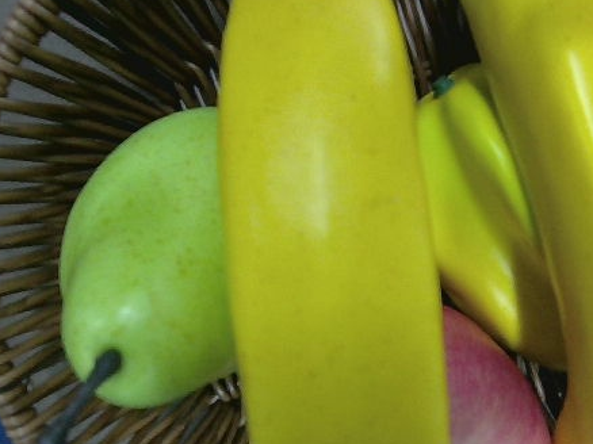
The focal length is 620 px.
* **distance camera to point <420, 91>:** 8.0in
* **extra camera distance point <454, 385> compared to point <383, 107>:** 1.8in
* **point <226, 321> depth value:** 5.0in
